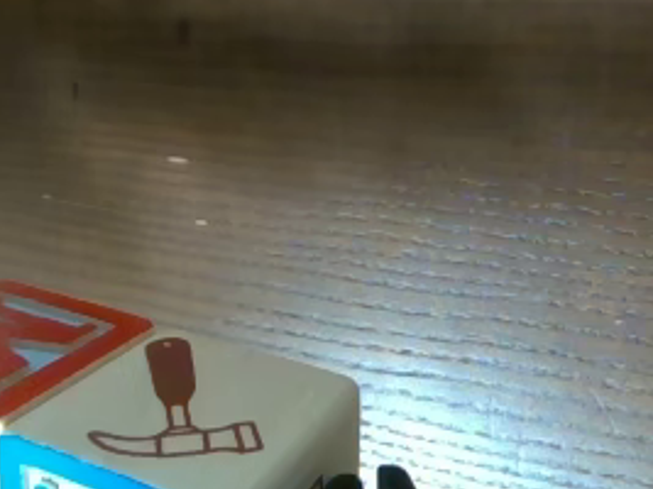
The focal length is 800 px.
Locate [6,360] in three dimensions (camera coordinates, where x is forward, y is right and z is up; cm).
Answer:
(9.8, -3.9, -1.4)

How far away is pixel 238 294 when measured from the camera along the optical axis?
0.683 ft

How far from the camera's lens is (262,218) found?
0.669 ft

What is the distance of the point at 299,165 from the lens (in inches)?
7.84

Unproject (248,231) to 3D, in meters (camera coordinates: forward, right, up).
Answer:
(0.205, -0.020, 0.003)

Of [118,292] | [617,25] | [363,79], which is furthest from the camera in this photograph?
[118,292]

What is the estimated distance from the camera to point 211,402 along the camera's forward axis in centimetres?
9.1

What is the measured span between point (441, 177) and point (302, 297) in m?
0.047

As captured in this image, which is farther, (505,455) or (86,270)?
(86,270)

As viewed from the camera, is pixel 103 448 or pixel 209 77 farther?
pixel 209 77

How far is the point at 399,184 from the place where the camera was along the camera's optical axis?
19.0cm

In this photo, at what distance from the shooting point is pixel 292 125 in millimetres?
199

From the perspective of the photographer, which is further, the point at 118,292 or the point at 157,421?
the point at 118,292

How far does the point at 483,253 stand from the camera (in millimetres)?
185

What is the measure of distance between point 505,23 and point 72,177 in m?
0.124

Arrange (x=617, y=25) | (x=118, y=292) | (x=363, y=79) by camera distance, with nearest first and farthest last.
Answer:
(x=617, y=25)
(x=363, y=79)
(x=118, y=292)

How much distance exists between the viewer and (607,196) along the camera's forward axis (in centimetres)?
17.4

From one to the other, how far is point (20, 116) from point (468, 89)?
0.128m

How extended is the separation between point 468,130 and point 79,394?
0.119 meters

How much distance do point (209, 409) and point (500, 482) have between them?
0.118 m

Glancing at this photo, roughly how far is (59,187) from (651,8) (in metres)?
0.159

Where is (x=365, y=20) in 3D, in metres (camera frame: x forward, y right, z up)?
(0.190, 0.010, 0.054)

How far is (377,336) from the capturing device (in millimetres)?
195
